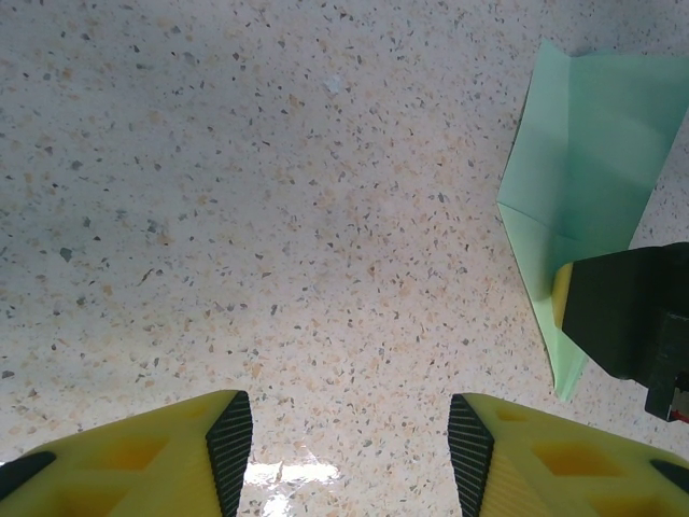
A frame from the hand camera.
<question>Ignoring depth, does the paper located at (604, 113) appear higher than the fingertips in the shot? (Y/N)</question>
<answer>Y.</answer>
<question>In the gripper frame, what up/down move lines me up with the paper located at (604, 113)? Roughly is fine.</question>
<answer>Shift 0.04 m up.</answer>
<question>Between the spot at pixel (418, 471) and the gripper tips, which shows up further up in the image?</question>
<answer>In the image, the gripper tips appear further up.</answer>
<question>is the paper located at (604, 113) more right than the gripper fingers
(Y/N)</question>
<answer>Y</answer>
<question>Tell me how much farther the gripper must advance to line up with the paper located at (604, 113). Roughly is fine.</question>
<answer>0.20 m more.</answer>
